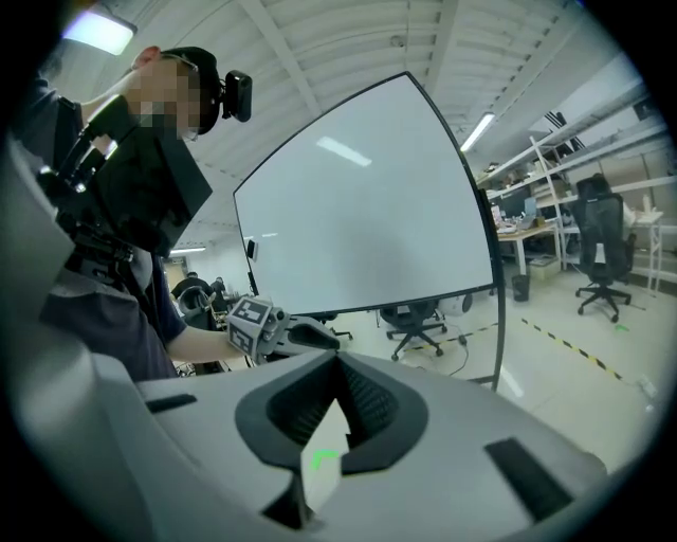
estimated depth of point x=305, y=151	63.4 centimetres.
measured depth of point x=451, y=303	113.0 centimetres.
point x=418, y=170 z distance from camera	45.9 centimetres.
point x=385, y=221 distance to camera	54.6 centimetres.
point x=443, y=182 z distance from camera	43.1 centimetres.
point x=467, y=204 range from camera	41.2 centimetres.
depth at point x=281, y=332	27.1 centimetres.
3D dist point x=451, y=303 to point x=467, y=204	101.2 centimetres.
